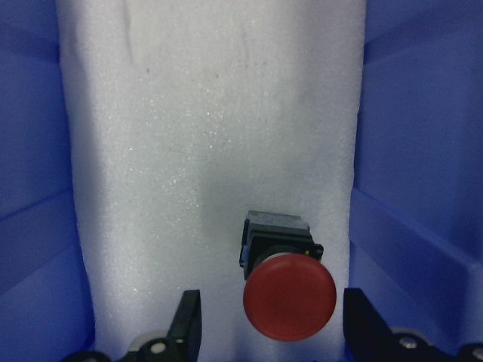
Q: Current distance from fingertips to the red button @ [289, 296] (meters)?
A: 0.026 m
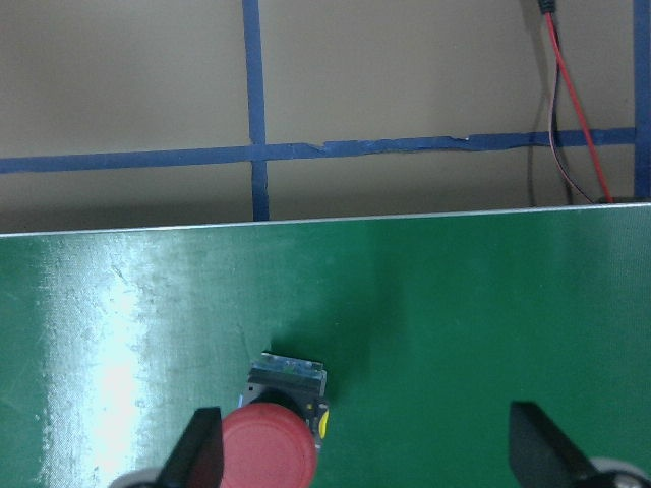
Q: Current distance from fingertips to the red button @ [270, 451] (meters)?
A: 0.058 m
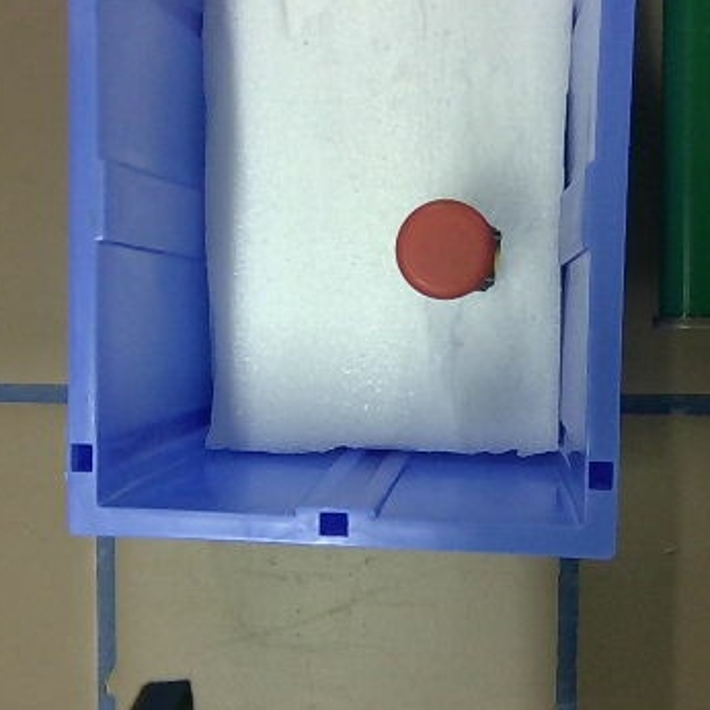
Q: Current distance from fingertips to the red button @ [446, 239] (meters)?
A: 0.228 m
